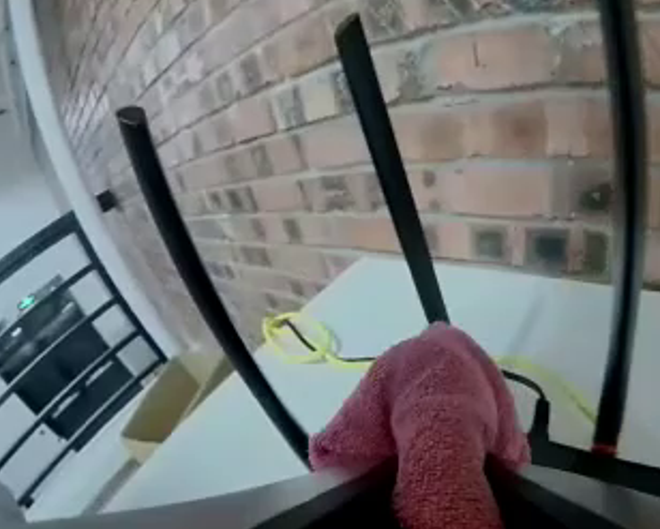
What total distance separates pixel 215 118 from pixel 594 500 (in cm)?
65.2

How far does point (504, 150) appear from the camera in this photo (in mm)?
260

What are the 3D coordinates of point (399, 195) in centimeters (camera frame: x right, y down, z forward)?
(2.6, -2.7, 12.5)

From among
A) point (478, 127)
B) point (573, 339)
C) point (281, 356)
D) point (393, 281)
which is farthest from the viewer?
point (393, 281)

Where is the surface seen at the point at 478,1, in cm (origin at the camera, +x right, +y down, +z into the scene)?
(10.3, -22.5, 21.2)

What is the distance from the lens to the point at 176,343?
1.47 meters

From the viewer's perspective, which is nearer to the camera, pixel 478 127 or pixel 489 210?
pixel 478 127

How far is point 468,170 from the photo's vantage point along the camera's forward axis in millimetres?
297

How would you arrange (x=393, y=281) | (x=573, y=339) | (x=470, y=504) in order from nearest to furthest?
(x=470, y=504)
(x=573, y=339)
(x=393, y=281)

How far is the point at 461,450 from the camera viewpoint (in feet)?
0.26

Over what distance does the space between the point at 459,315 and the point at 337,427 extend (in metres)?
0.21

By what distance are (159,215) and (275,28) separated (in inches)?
14.93

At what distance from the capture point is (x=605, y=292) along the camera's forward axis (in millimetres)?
227

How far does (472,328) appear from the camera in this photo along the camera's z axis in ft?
0.86

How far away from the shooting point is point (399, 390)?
0.10m

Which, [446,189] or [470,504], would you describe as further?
[446,189]

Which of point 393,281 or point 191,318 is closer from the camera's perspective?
point 393,281

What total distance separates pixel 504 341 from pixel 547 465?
14.1cm

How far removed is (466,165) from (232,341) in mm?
269

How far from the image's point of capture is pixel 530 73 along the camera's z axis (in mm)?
212

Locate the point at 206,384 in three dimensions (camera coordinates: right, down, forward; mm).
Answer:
(-462, 417, 1167)

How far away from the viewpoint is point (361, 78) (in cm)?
11.2

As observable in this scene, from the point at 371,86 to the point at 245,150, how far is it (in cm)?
47.6
